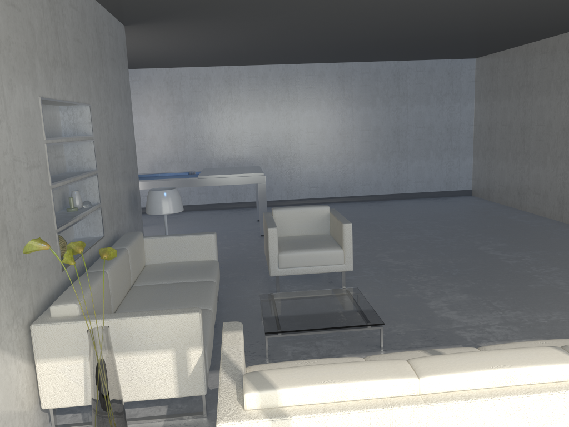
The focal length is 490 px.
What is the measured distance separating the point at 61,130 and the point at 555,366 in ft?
11.1

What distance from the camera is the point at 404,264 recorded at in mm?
5095

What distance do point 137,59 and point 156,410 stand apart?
5913mm

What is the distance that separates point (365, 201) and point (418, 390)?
766cm

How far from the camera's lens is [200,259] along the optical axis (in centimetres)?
418

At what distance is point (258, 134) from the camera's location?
876 centimetres

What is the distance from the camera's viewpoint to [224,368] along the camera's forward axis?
1827 mm

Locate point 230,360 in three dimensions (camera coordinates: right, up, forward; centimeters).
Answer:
(-21, -56, 189)

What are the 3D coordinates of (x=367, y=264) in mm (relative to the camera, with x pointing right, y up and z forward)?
(862, -531, 5147)

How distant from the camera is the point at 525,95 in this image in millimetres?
7440

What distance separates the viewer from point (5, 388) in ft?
6.95

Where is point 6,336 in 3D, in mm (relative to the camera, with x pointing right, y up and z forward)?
(-1215, -538, 2152)

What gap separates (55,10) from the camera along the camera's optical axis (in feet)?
9.83

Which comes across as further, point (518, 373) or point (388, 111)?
point (388, 111)

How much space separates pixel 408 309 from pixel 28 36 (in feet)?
10.3

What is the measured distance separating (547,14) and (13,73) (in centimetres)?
518

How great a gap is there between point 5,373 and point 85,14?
2624mm

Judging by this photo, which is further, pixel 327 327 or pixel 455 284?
pixel 455 284

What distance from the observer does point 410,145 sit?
29.7ft

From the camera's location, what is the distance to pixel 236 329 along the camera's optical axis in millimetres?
2170

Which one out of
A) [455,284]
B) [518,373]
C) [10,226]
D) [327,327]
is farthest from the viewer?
[455,284]

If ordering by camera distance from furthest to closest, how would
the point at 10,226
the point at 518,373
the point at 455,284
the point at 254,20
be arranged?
the point at 254,20 > the point at 455,284 > the point at 10,226 > the point at 518,373
